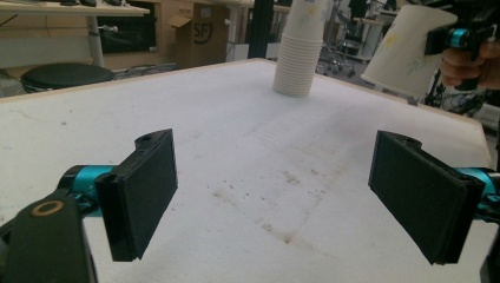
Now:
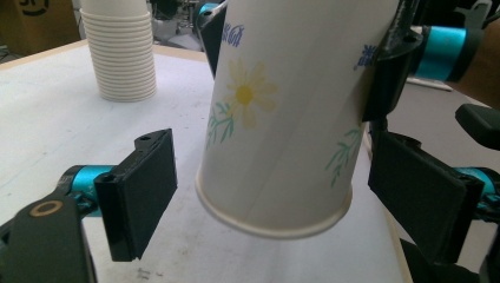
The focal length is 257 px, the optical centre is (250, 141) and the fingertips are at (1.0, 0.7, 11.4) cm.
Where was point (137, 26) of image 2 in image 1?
[313, 47]
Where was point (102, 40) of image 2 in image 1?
[290, 53]
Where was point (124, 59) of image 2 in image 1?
[299, 67]
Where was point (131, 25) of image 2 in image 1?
[311, 46]
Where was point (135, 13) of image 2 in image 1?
[315, 38]
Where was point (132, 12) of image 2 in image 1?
[314, 38]
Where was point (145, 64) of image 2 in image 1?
[310, 73]
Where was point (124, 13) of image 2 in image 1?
[310, 38]
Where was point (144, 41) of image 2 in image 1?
[314, 58]
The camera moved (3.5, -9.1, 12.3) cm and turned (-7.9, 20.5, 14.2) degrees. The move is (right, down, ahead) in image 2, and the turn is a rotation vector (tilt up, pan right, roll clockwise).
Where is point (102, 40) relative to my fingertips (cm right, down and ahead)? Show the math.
In image 1: (290, 53)
Lens distortion: small
Corrected for the turn = (290, 53) rotated by (7.9, -20.5, -14.2) degrees = (168, 12)
Shift in x = 168 - 102 = 66 px
Pixels from centre = 168 - 250 = -82 px
Depth = (focal length * move right - pixels from centre * move ahead) / shift = (257 * 3.5 - (-82) * 12.3) / 66 = (899.5 - (-1008.6)) / 66 = 1908.1 / 66 = 28.9 cm
Right of the camera ≈ -16.9 cm
Down from the camera ≈ -11.5 cm
Offset = (right, down, depth) - fingertips = (-16.9, -11.5, 28.9) - (1.0, 0.7, 11.4) = (-17.9, -12.2, 17.5) cm
Between the fingers? no
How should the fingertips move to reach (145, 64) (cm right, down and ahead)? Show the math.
In image 1: (310, 73)
Lens distortion: small
Corrected for the turn = (310, 73) rotated by (7.9, -20.5, -14.2) degrees = (194, 32)
Shift in x = 194 - 145 = 49 px
Pixels from centre = 194 - 250 = -56 px
Depth = (focal length * move right - pixels from centre * move ahead) / shift = (257 * 3.5 - (-56) * 12.3) / 49 = (899.5 - (-688.8)) / 49 = 1588.3 / 49 = 32.4 cm
Right of the camera = (x - centre x) * depth / focal length = (145 - 250) * 32.4 / 257 = -13.2 cm
Down from the camera = (y - centre y) * depth / focal length = (64 - 141) * 32.4 / 257 = -9.7 cm
Offset = (right, down, depth) - fingertips = (-13.2, -9.7, 32.4) - (1.0, 0.7, 11.4) = (-14.2, -10.4, 21.0) cm
Between the fingers? no
